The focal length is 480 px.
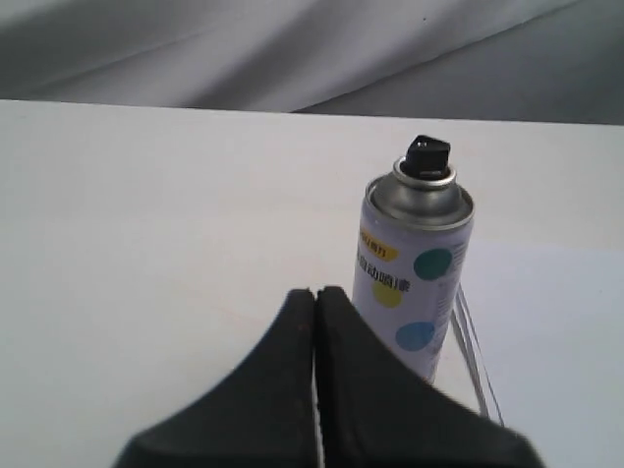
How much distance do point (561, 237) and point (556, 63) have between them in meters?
0.594

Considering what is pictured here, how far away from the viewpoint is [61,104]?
0.673 meters

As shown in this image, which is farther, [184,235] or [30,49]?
[30,49]

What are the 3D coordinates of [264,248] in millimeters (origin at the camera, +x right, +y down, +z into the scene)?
(-42, 13, 427)

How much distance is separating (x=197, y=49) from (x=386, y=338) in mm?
761

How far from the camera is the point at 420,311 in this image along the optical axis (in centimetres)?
26.5

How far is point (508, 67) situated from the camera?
2.954 feet

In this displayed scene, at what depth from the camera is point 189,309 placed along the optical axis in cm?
36.7

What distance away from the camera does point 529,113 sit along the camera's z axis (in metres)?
0.960

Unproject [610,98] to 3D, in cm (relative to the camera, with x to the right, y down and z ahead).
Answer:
(58.0, -26.3, 94.0)

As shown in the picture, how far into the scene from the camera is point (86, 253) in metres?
0.417

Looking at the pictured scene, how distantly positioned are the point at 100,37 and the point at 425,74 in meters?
0.598

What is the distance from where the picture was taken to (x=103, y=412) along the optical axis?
299mm

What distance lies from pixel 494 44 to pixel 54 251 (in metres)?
0.801

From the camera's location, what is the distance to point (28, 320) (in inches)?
14.01

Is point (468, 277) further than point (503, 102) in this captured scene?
No

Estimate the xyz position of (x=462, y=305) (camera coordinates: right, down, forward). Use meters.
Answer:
(0.115, 0.054, 0.374)

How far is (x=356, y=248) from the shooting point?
430 mm

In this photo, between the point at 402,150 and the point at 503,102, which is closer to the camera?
the point at 402,150

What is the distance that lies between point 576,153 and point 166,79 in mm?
706

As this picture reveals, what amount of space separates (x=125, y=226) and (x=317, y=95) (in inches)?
22.85

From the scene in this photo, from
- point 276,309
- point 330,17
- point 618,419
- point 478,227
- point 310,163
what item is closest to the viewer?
point 618,419

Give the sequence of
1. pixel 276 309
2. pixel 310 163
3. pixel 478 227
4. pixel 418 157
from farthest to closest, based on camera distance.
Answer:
1. pixel 310 163
2. pixel 478 227
3. pixel 276 309
4. pixel 418 157
